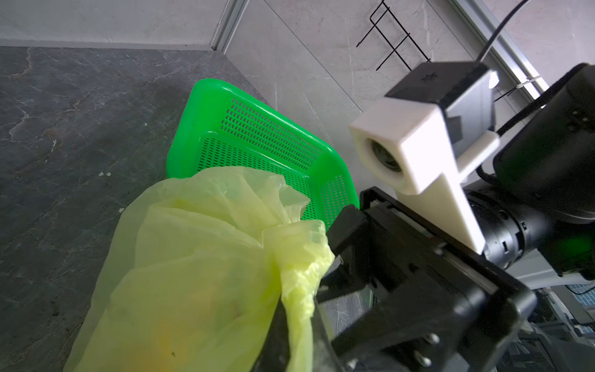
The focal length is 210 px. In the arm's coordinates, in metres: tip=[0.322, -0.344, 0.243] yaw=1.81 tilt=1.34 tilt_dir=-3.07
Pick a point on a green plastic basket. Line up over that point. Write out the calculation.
Green plastic basket: pixel (232, 130)
Where the gripper would land: (172, 363)
Offset right in the image ≈ -0.033 m, after correcting for the viewing angle (in raw pixels, the point is right of the landing spot)
Offset up in the image ≈ 0.349 m
Image right, in the arm's axes = (cos(yaw), sin(yaw)) = (cos(1.81), sin(1.81)) = (-0.237, 0.972)
Image up, in the arm's axes = (-sin(yaw), cos(yaw)) = (-0.972, -0.237)
Move = offset right × image right + offset up × image up = -0.033 × (-0.237, 0.972) + 0.349 × (-0.972, -0.237) = (-0.331, -0.115) m
Goal = tip + move = (0.322, -0.344) + (-0.331, -0.115) = (-0.009, -0.459) m
Distance to move = √((-0.331)² + (-0.115)²) = 0.350 m
Lined up before the move (within 0.02 m)? 0.350 ≥ 0.02, so no
